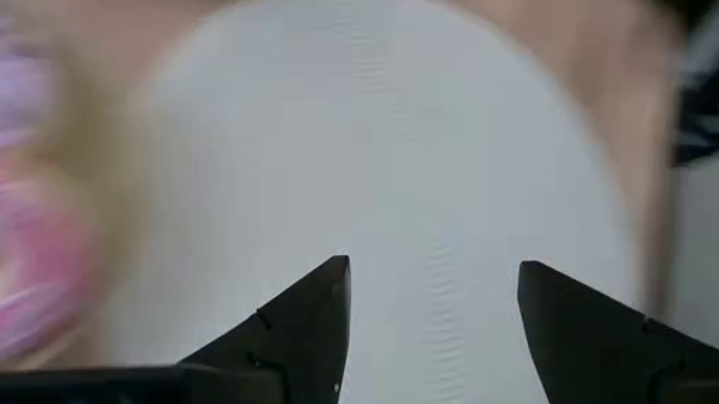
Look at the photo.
In the photo, the bright pink donut at (0,208) is found to the left of the gripper.
Looking down the gripper's axis, the fingertips are behind the bright pink donut at (0,208) by 2.6 inches.
